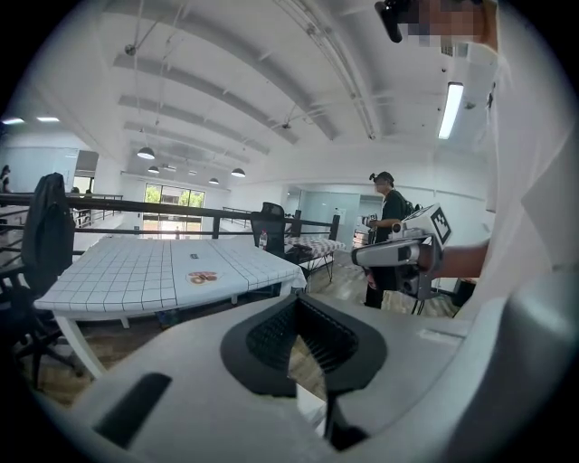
Query: distance from camera to the point at column 207, row 131?
Result: approx. 3.51 m
Query: Who is nearer to the camera, the point at column 277, row 149 or the point at column 196, row 118?
Result: the point at column 196, row 118
Query: What's the z-distance of the point at column 327, row 193 from the camera?
Result: approx. 5.02 m
